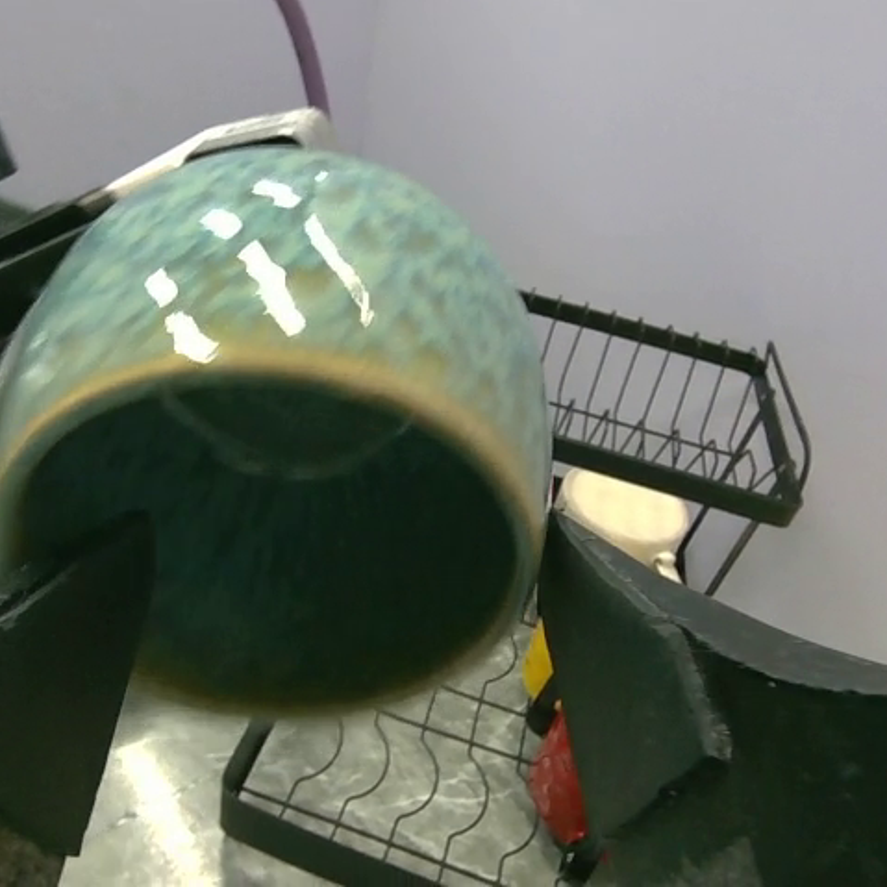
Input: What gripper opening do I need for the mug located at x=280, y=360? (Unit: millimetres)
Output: 90 millimetres
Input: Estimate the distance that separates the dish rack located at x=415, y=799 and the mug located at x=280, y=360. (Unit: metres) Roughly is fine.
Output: 0.49 metres
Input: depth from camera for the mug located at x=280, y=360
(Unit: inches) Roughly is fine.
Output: 4 inches
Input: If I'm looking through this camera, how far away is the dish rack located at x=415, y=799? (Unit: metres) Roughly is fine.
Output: 0.51 metres
